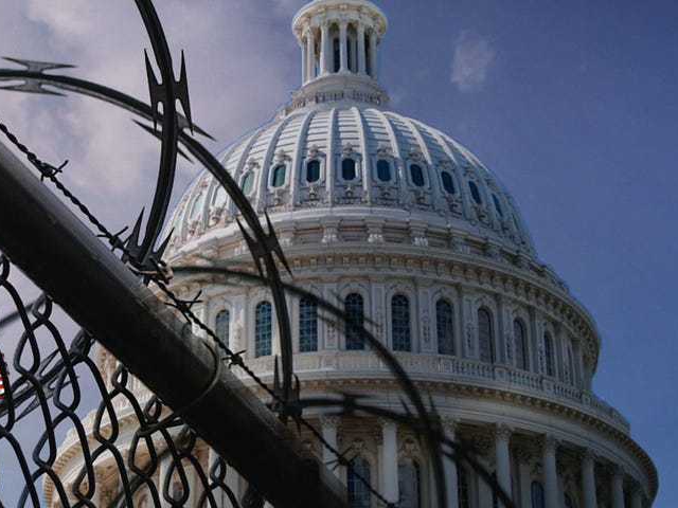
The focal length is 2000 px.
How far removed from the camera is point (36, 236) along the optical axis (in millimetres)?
2938

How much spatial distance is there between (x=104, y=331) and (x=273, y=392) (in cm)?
45

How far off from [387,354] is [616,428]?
248 ft

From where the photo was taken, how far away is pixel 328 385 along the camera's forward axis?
6603 cm

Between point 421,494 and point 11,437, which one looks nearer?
point 11,437

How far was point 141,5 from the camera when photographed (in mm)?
2935

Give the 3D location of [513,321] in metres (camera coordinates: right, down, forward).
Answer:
(6.71, 2.60, 77.64)

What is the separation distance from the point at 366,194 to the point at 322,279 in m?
5.56

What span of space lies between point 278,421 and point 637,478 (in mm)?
77357

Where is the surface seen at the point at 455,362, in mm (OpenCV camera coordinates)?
(4245, 3983, 73676)

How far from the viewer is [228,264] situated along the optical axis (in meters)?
3.56

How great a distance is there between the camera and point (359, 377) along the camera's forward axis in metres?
69.0

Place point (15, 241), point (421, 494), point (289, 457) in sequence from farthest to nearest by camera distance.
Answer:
point (421, 494) > point (289, 457) > point (15, 241)

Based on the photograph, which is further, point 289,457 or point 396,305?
point 396,305

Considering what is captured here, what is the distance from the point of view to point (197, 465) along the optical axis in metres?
3.65

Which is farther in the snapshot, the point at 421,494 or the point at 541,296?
the point at 541,296

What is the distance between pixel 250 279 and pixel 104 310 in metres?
0.29

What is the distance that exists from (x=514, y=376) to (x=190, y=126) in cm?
7182

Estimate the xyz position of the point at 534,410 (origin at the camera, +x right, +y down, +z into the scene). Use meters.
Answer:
(7.18, 5.76, 74.16)

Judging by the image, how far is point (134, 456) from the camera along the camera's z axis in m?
3.63

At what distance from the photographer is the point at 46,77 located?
10.9ft

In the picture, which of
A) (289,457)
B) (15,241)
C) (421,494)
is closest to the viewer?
(15,241)

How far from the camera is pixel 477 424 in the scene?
238 ft
